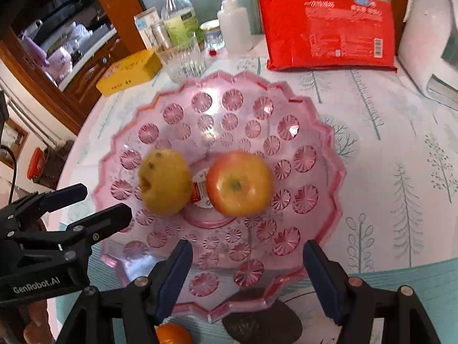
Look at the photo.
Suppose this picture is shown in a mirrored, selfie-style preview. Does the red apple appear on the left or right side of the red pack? right
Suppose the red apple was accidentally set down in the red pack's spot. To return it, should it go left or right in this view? left
